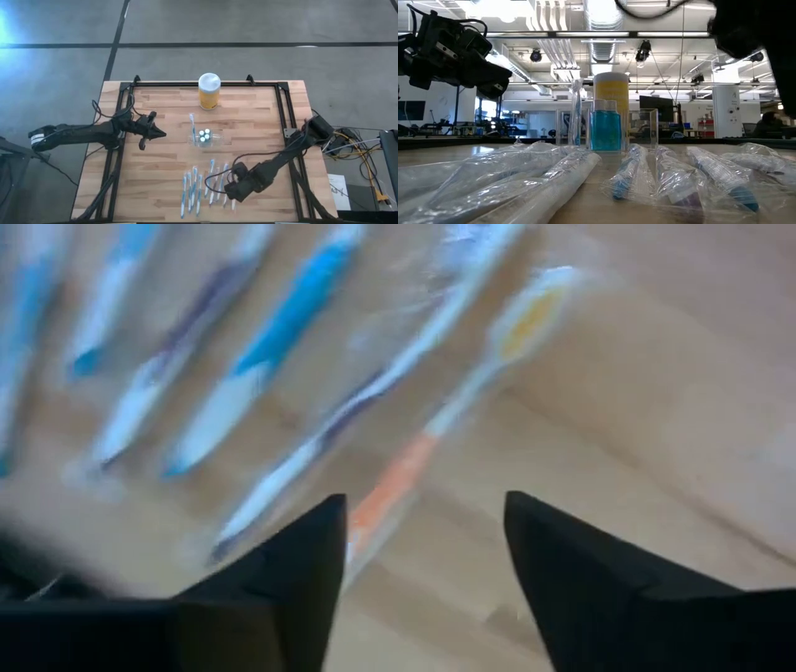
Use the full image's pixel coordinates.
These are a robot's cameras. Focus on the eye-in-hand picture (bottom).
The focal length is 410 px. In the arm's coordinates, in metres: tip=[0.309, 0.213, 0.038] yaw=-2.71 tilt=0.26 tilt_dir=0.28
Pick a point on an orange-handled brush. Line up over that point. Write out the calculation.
Orange-handled brush: pixel (410, 473)
Where the gripper would land: (456, 451)
Error right in the image ~ -0.018 m
Error up in the image ~ -0.010 m
Image right, in the arm's axes = (cos(yaw), sin(yaw)) = (cos(-2.71), sin(-2.71)) = (-0.908, -0.418)
Image up, in the arm's axes = (-sin(yaw), cos(yaw)) = (0.418, -0.908)
Move = error right * image right + error up * image up = -0.018 * (-0.908, -0.418) + (-0.010) * (0.418, -0.908) = (0.012, 0.017) m
Goal = tip + move = (0.309, 0.213) + (0.012, 0.017) = (0.321, 0.230) m
Distance to move = sqrt(0.012**2 + 0.017**2) = 0.021 m
Lined up before moving (within 0.02 m)? 0.021 >= 0.02, so no
